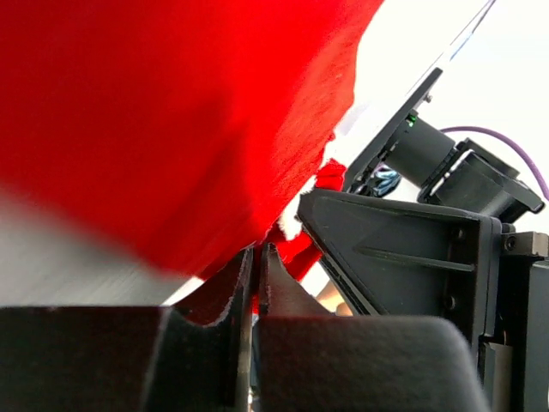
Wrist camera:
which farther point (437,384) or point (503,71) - Point (503,71).
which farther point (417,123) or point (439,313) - Point (417,123).
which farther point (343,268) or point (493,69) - Point (493,69).
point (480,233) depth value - 13.8 cm.
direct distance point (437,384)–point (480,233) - 13.1 cm.
